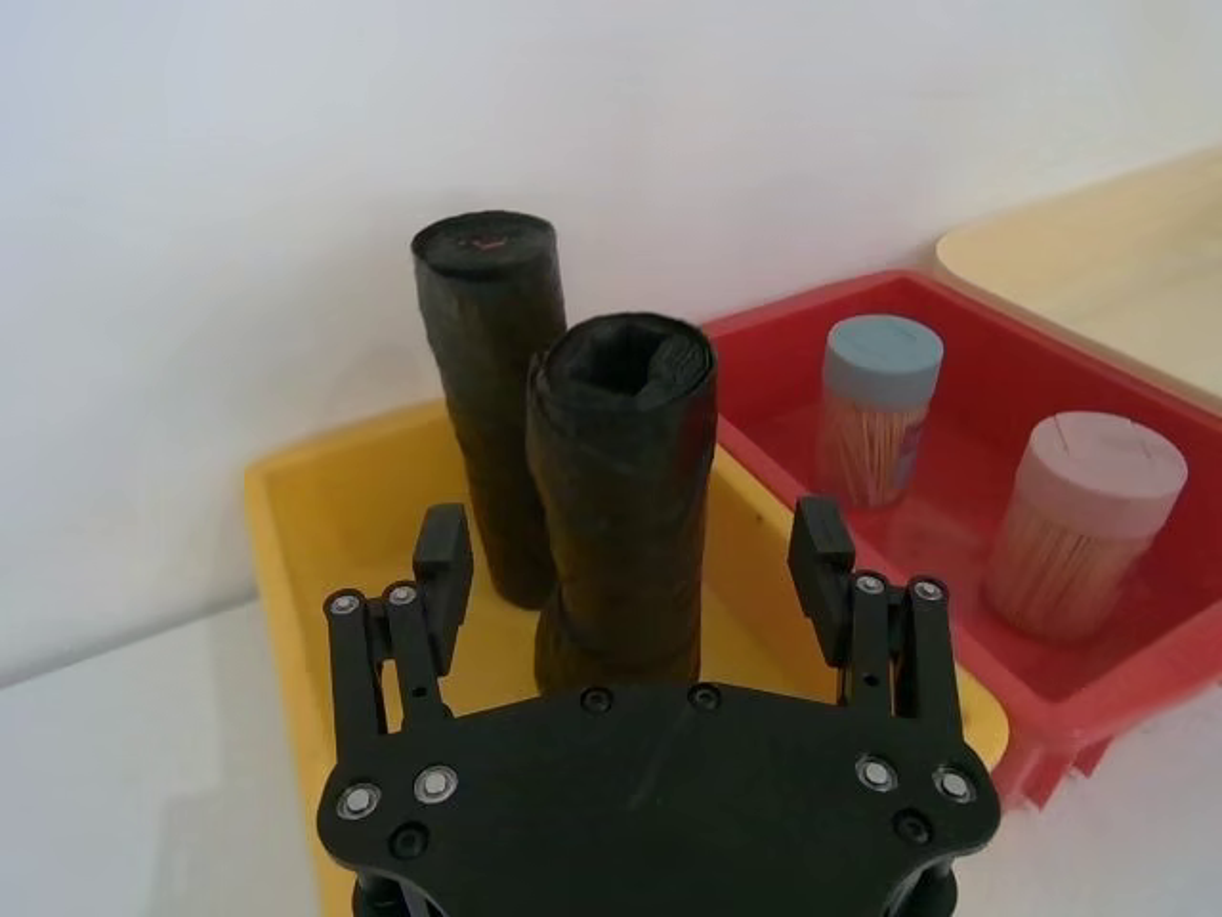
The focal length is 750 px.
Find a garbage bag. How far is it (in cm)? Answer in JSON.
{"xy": [621, 400], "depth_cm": 17.3}
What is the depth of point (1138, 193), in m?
0.542
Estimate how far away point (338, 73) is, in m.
0.251
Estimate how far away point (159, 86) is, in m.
0.229
